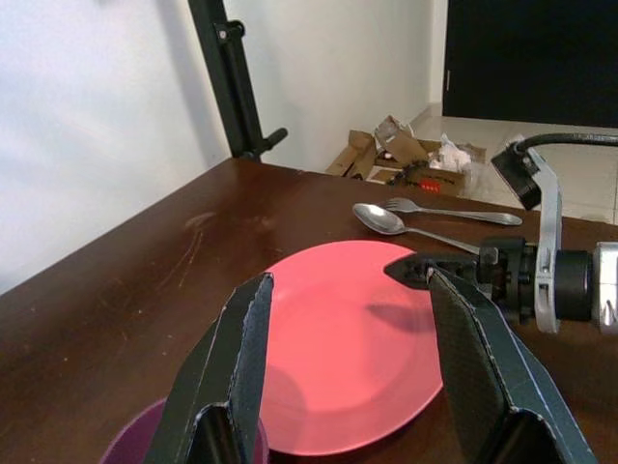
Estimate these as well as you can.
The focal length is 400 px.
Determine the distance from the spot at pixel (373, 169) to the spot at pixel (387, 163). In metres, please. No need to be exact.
0.06 metres.
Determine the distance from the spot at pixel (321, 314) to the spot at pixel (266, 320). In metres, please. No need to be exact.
0.28 metres.
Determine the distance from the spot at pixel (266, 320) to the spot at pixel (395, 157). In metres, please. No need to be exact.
1.39 metres.
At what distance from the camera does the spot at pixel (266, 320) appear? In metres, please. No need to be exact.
0.10 metres.
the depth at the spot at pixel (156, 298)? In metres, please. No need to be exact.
0.44 metres.
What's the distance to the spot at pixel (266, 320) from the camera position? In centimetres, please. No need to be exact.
10 centimetres.
